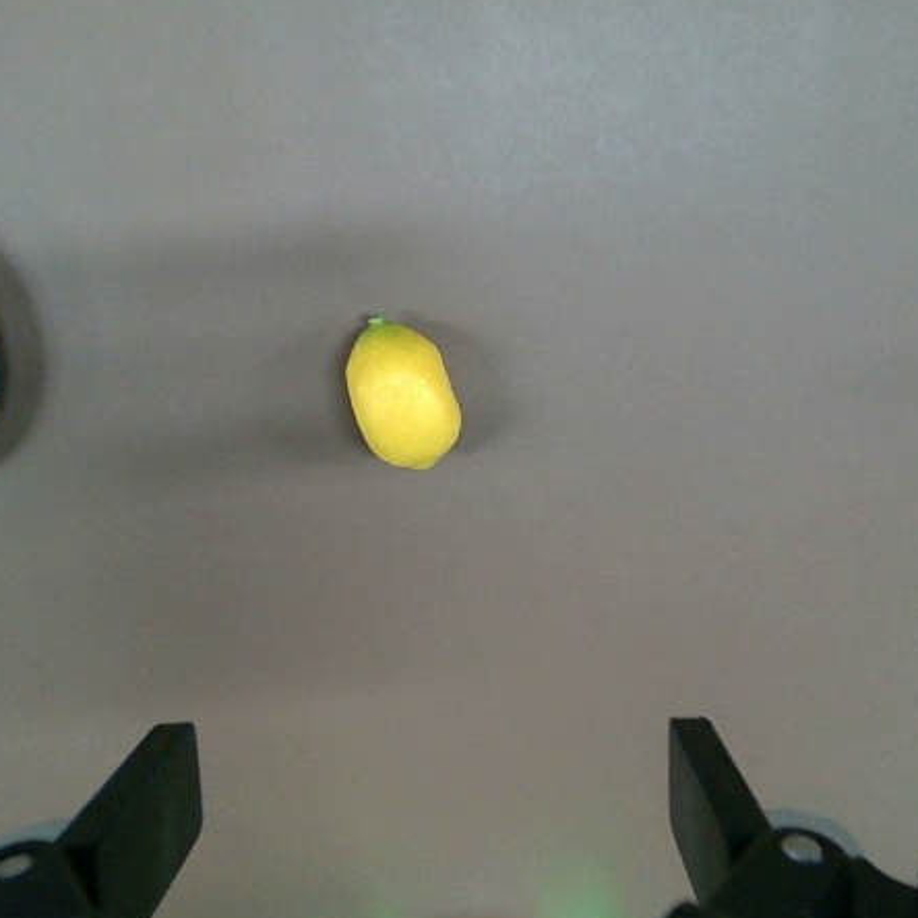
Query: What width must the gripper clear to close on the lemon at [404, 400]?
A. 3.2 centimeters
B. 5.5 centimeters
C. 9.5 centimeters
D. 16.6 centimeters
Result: B. 5.5 centimeters
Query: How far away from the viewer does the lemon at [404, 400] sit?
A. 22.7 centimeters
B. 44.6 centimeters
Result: B. 44.6 centimeters
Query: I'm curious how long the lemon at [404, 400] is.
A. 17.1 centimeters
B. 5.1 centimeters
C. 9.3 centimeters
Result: C. 9.3 centimeters
